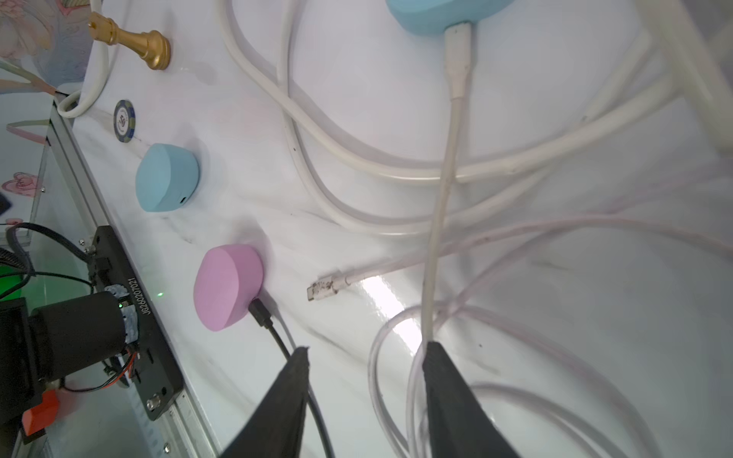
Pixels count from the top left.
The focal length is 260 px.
how far forward must the claw go to be level with the sandwich at (x=406, y=377)
(Unit: centimetres)
Don't guess: give "skip" if it isn't shown.

skip

Point to a loose plug, then give the depth in centimetres. Don't guess: give "skip" if it isn't shown.

(x=323, y=287), 15 centimetres

